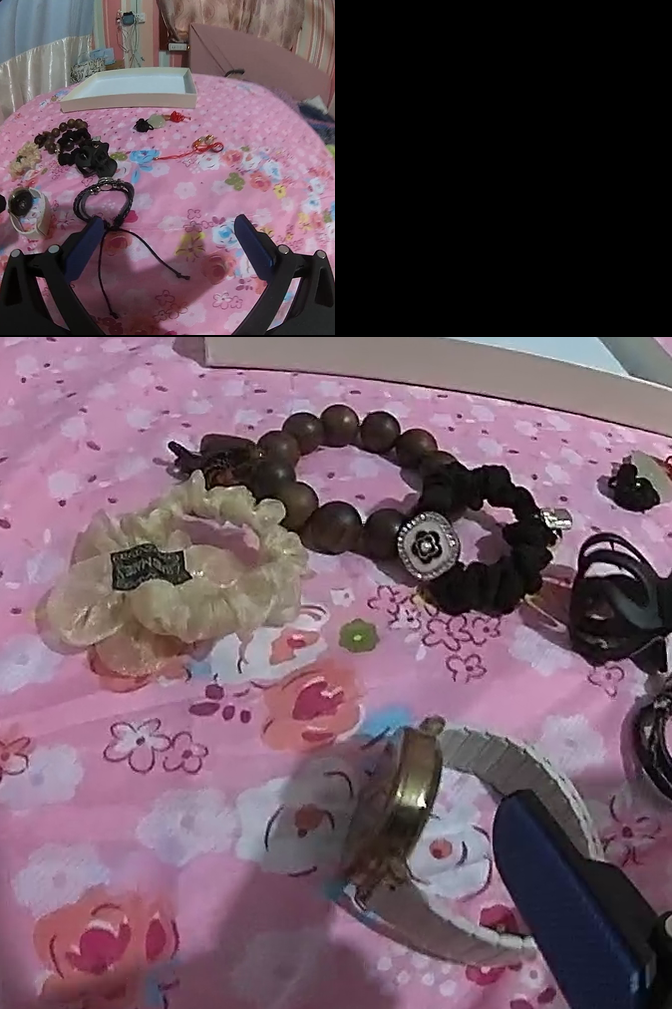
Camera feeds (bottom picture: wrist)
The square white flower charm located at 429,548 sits 9 in from the camera.
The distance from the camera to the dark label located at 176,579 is 8 in.
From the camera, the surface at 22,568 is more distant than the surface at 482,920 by 2 in.
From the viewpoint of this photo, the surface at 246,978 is 6 in away.
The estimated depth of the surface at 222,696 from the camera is 7 in.
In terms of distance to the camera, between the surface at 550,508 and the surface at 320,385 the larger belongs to the surface at 320,385.
